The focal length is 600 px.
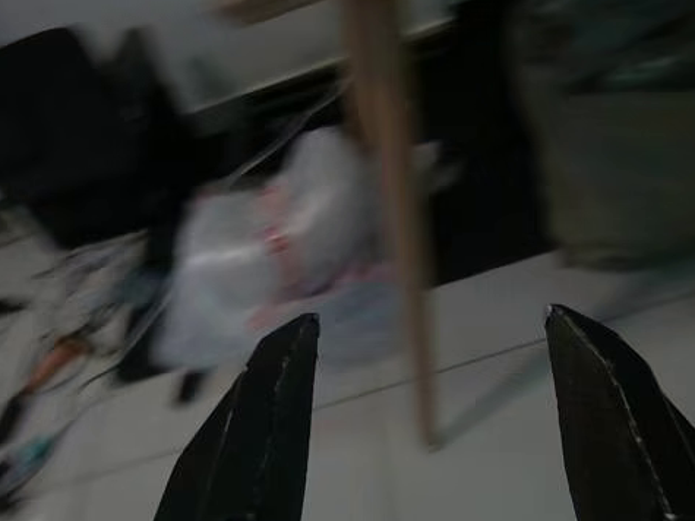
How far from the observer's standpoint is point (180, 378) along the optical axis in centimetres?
114.7

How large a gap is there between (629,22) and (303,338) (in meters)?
0.890

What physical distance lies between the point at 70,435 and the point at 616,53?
1137 millimetres

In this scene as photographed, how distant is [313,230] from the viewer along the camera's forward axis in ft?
3.302

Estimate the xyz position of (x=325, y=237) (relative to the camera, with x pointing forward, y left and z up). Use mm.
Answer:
(1016, 34, 40)

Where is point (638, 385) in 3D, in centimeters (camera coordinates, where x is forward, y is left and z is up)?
(8.2, -4.2, -1.8)

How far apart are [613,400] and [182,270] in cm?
100.7

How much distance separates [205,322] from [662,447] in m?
1.003

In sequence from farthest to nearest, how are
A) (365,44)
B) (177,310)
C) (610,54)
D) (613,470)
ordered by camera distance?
(177,310), (610,54), (365,44), (613,470)

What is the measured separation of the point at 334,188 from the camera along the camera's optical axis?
1017 millimetres

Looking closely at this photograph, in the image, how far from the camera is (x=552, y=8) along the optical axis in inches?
33.21

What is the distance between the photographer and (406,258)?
695mm

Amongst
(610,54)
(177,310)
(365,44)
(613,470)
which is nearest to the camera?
(613,470)

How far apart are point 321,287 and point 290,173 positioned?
8.98 inches

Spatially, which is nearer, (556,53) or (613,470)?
(613,470)

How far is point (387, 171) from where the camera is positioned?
0.629m

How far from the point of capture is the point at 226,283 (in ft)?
3.338

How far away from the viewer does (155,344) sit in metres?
1.231

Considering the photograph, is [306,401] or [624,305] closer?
[306,401]

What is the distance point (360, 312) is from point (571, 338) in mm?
946

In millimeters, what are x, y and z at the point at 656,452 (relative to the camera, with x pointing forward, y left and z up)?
(71, -38, -24)

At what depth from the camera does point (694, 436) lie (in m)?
0.079
